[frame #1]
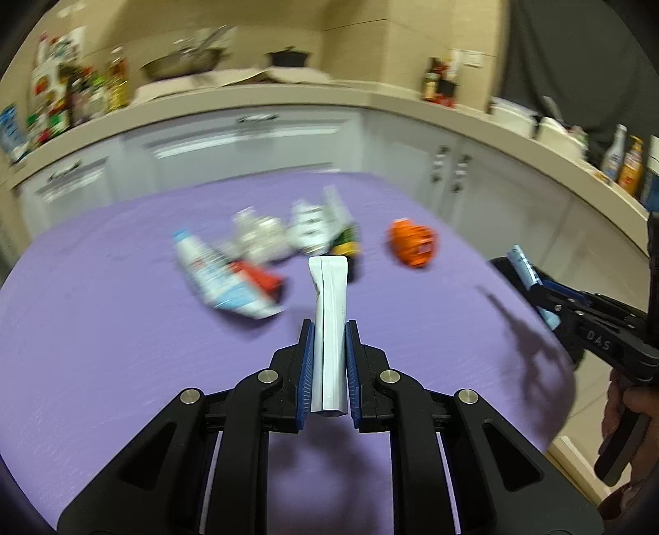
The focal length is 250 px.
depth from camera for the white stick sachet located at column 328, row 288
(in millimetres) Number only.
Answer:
137
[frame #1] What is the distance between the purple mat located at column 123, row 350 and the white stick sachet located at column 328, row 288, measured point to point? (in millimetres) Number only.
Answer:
184
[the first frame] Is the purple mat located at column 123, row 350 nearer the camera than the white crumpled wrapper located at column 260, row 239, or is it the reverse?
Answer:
purple mat
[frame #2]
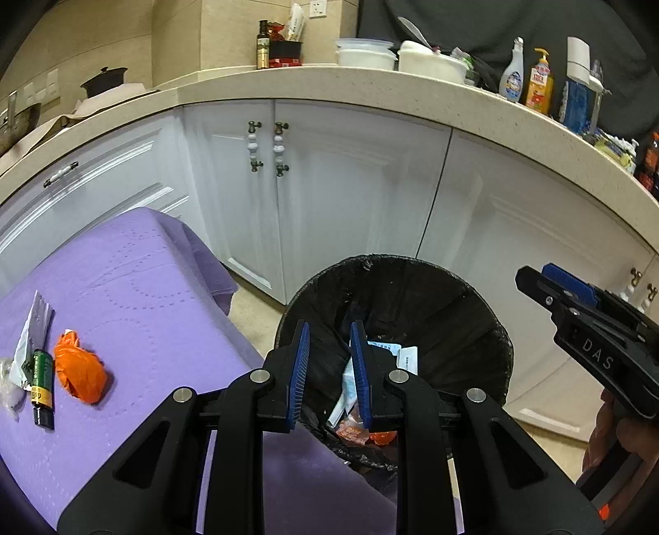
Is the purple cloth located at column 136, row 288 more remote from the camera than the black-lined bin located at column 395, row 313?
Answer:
No.
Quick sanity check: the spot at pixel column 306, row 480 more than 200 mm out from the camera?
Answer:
No.
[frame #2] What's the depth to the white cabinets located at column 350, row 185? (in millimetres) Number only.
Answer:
452
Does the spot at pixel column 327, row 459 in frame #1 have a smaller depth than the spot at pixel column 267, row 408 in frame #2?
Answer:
No.
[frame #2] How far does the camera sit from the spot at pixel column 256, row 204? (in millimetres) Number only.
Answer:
627
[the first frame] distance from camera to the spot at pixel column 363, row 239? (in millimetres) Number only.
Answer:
300
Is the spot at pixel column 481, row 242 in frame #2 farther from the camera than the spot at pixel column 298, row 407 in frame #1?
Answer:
Yes.
